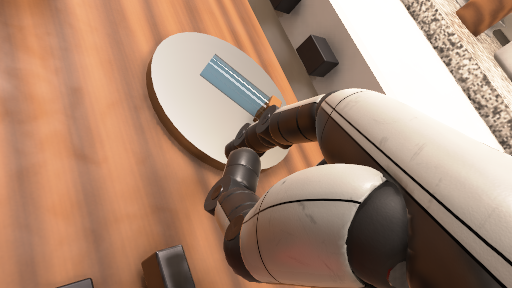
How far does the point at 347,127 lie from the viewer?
0.135 m

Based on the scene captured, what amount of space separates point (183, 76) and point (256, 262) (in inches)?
9.54

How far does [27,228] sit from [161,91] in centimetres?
15.0

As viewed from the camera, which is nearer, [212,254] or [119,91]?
[212,254]

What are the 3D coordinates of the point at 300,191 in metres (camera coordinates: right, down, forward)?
(0.014, 0.015, 0.114)

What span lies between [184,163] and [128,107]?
66 millimetres

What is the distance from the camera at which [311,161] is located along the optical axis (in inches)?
16.37

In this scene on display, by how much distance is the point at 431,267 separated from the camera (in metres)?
0.082

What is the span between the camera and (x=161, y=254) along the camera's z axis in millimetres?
218

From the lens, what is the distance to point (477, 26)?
921mm

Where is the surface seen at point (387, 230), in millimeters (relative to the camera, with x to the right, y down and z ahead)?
(35, 23, 94)

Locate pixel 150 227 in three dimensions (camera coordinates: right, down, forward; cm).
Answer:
(-7.6, 6.0, 25.5)

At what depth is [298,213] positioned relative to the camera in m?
0.111

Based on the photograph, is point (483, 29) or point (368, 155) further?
point (483, 29)

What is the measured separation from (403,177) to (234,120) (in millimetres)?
262

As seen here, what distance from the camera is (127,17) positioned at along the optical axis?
0.351 m

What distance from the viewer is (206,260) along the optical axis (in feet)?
0.880

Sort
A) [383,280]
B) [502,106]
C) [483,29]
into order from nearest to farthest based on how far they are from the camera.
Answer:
[383,280] < [502,106] < [483,29]

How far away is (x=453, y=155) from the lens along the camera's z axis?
93 millimetres

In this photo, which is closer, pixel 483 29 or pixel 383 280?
pixel 383 280

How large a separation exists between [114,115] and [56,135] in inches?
1.90

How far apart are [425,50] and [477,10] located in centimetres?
30.5

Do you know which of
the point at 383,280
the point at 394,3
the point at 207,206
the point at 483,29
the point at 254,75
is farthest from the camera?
the point at 483,29
